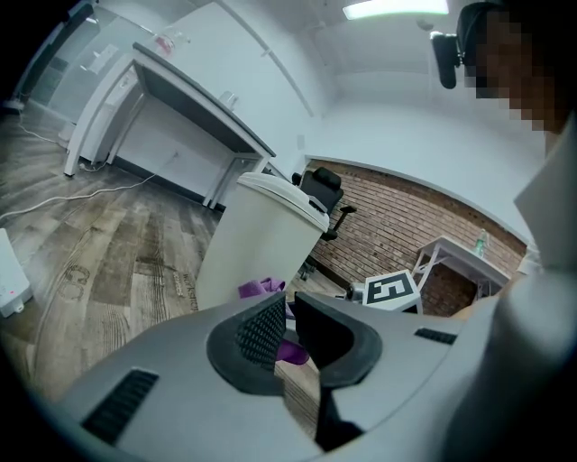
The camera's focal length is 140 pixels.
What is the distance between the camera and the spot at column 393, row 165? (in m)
1.273 m.

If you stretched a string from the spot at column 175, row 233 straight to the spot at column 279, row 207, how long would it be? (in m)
0.659 m.

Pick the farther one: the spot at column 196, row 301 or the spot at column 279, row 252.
The spot at column 196, row 301.

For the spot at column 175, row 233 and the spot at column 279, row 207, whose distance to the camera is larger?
The spot at column 175, row 233.

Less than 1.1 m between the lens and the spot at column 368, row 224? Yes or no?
No.

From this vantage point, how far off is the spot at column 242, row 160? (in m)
1.488 m.

